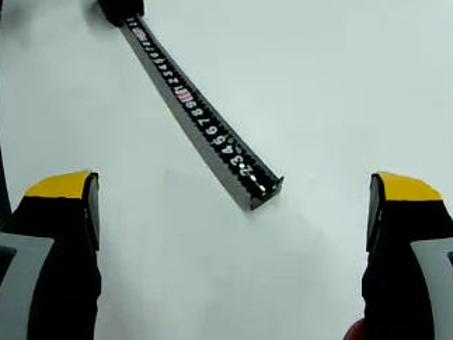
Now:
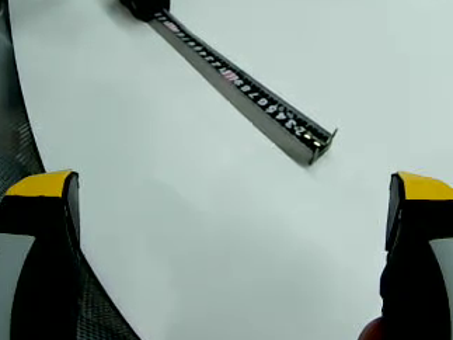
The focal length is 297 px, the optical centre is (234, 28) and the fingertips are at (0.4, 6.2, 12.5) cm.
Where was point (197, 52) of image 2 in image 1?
[156, 65]
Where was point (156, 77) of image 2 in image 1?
[119, 88]
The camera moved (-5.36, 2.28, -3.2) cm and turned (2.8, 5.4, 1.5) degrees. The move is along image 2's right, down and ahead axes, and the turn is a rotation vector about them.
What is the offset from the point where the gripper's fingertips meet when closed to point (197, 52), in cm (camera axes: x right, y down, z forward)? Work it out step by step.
Same point in image 1: (156, 65)
Lens distortion: small
With the camera's turn undone = (156, 65) rotated by (-2.8, -5.4, -1.5) degrees = (126, 84)
Shift in x = 126 − 197 = -71 px
Pixels from centre = 126 − 234 = -108 px
Depth = (focal length × move right − pixels from centre × move ahead) ÷ shift = (297 × (-5.36) − (-108) × (-3.2)) ÷ (-71) = (-1591.92 − 345.6) ÷ (-71) = -1937.52 ÷ (-71) = 27.3 cm
Right of the camera = (x − centre x) × depth ÷ focal length = (197 − 234) × 27.3 ÷ 297 = -3.4 cm
Down from the camera = (y − centre y) × depth ÷ focal length = (52 − 28) × 27.3 ÷ 297 = 2.2 cm
Offset = (right, down, depth) − fingertips = (-3.4, 2.2, 27.3) − (0.4, 6.2, 12.5) = (-3.8, -4.0, 14.8) cm
Between the fingers? no
